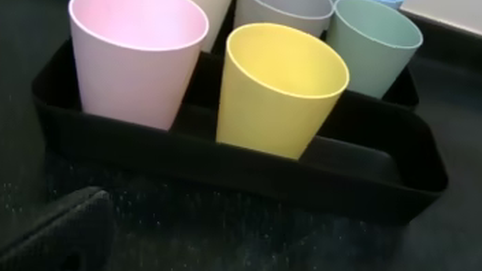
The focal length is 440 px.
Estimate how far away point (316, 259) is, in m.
0.289
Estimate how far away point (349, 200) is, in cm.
31.2
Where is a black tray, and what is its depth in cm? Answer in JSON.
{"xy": [367, 189], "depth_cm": 30.2}
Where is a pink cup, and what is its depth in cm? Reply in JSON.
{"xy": [138, 26], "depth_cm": 30.3}
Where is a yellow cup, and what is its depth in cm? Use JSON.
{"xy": [285, 70], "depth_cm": 32.8}
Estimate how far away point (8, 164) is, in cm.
27.3
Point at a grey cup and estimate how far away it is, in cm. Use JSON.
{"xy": [263, 8], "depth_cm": 34.5}
